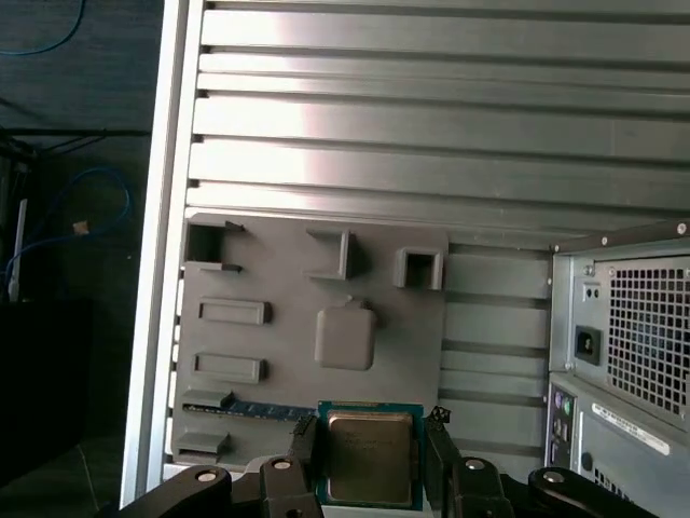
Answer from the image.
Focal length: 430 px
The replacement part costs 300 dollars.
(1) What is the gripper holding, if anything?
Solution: A computer processor chip
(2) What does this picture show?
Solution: A robot gripper works over a ridged metal surface, with a grey moulded fixture in the middle and a computer case at the right.
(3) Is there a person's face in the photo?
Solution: No, there is no face in view.
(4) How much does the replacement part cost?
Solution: 300 dollars
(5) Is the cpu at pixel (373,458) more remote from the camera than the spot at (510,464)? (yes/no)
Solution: No
